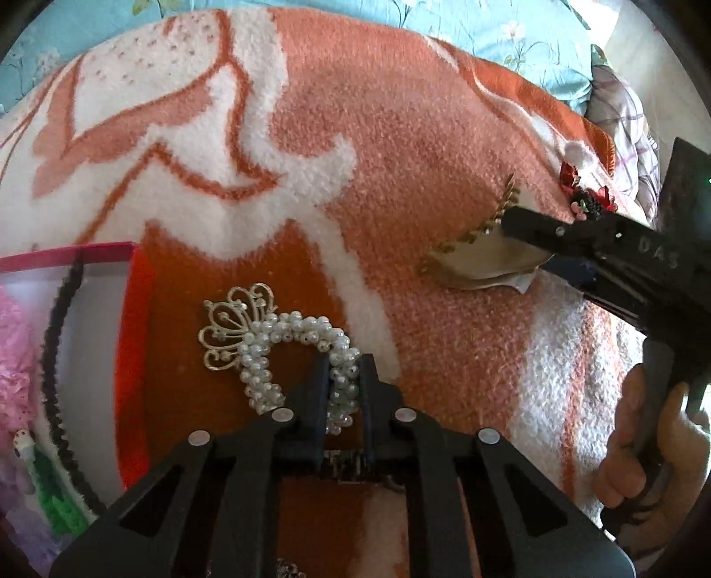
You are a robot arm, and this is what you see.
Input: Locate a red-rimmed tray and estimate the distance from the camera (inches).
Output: (129,285), 3.4 inches
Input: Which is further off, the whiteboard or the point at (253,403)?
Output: Not in this picture.
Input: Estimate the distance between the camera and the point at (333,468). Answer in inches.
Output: 4.0
